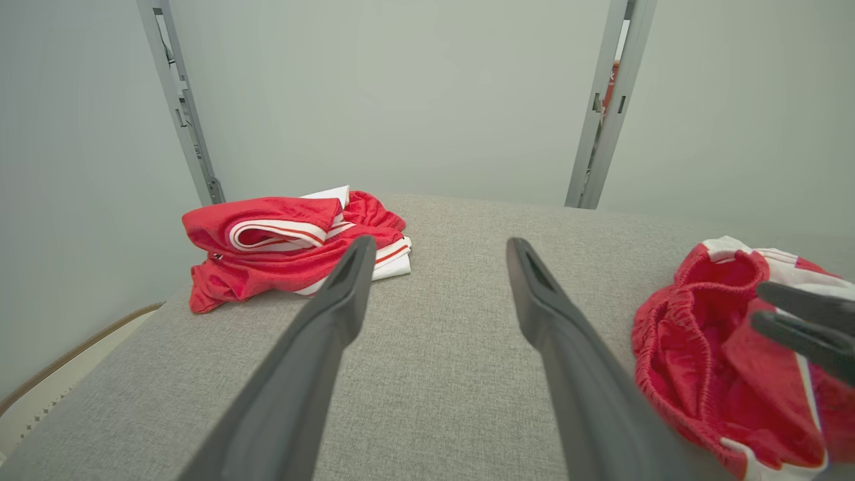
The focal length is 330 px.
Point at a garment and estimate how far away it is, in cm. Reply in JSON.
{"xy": [274, 241], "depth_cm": 29.3}
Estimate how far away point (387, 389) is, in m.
0.225
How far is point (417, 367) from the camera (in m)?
0.239
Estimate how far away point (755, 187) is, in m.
0.681
